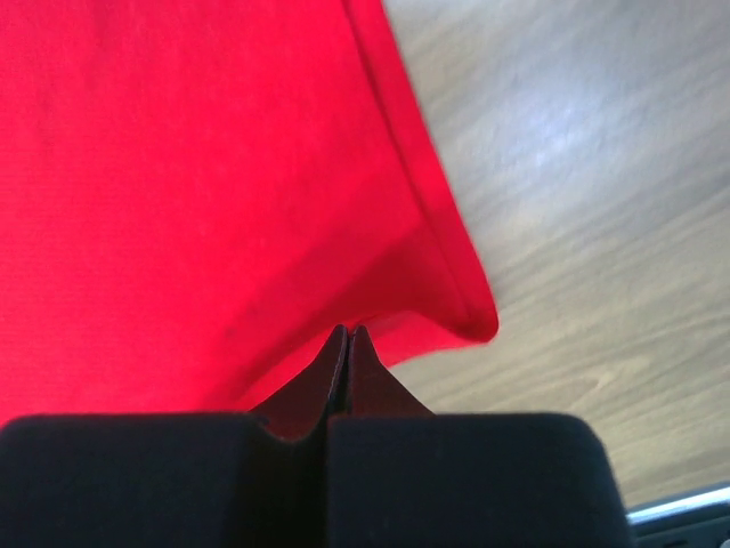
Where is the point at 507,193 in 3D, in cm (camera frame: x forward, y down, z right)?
(20.4, -3.8, 6.3)

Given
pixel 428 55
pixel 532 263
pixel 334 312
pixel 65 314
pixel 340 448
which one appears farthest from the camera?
pixel 65 314

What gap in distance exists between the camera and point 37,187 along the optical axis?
22.6 centimetres

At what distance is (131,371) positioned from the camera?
11.16 inches

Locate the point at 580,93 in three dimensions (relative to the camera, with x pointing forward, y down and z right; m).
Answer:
(0.180, -0.074, 0.086)

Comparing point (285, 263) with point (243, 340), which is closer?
point (285, 263)

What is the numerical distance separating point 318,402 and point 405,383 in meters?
0.19

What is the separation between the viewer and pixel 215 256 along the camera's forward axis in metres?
0.23

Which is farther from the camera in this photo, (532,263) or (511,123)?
(532,263)

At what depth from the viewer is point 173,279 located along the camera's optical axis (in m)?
0.24

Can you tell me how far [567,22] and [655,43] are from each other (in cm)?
3.5

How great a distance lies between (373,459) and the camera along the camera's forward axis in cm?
3.2

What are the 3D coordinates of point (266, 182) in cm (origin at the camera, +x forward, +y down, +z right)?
(21.2, -4.5, -4.8)

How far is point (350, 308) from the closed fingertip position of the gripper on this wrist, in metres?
0.09

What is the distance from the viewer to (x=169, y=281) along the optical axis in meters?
0.25

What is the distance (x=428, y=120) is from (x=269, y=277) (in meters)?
0.11

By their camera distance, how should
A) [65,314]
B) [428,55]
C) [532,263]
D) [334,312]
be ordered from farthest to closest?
[65,314] > [334,312] > [532,263] > [428,55]

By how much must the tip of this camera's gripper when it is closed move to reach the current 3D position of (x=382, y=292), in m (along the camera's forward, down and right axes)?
(0.085, -0.011, 0.014)

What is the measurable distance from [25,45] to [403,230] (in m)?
0.18

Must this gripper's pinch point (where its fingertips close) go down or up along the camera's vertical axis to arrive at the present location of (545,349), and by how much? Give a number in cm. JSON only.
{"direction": "down", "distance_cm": 2.0}

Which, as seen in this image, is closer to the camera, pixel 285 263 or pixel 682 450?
pixel 285 263

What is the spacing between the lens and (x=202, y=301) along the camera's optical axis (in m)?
0.25

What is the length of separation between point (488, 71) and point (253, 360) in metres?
0.20

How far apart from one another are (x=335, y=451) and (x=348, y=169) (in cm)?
18.4

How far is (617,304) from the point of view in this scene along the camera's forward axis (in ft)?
0.74

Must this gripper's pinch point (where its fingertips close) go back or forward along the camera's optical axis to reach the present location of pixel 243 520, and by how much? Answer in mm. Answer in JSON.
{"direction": "back", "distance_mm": 111}

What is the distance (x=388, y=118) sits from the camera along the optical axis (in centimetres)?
19.2
